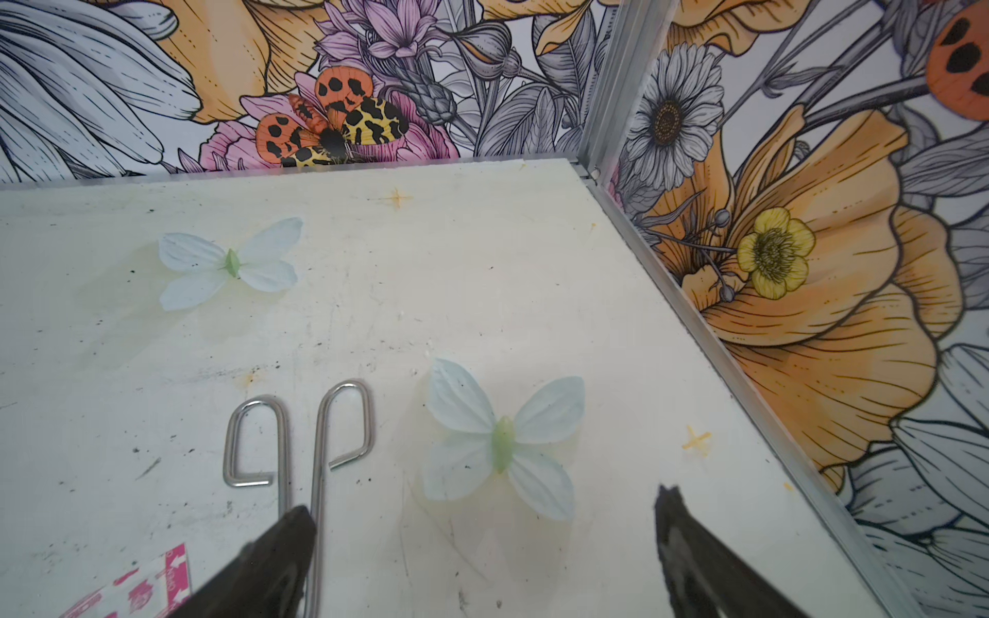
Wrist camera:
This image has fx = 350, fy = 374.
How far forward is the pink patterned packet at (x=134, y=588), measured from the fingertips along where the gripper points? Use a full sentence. In the gripper's forward direction, the gap from the tips to the pink patterned packet at (x=134, y=588) measures 28 mm.
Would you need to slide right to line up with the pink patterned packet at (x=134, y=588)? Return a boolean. False
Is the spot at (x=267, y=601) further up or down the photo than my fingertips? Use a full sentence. The spot at (x=267, y=601) is further down in the photo.
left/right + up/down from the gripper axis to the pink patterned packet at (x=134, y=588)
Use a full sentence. In the gripper's frame, pointing the fingers straight at the pink patterned packet at (x=134, y=588) calls for a shift of 156 mm left and 81 mm down.
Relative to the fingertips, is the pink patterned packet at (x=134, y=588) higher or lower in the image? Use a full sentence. In the image, the pink patterned packet at (x=134, y=588) appears lower than the fingertips.
